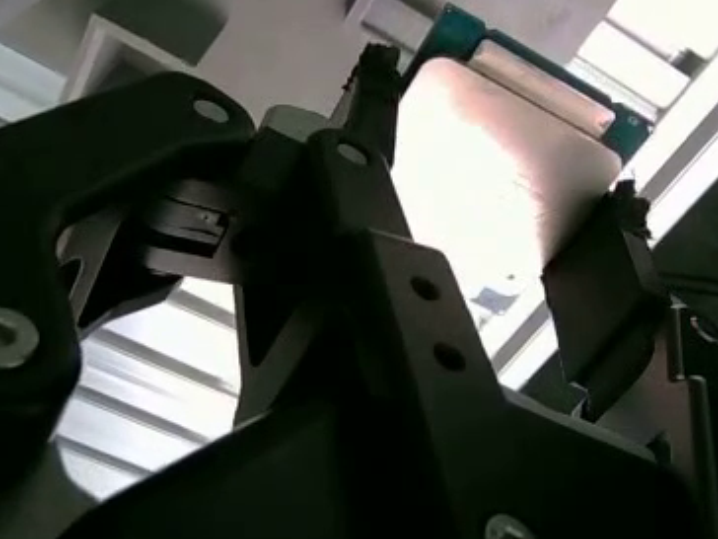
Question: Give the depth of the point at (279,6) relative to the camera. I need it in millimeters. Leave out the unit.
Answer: 264

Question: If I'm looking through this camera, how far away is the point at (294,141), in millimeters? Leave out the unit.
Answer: 116

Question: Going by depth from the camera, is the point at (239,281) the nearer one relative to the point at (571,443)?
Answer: no

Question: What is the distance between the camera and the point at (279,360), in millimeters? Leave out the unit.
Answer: 96

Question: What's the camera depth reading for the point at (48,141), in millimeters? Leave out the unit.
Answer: 90

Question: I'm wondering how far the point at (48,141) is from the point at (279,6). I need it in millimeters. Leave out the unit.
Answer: 189

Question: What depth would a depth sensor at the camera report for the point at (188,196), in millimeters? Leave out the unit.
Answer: 105

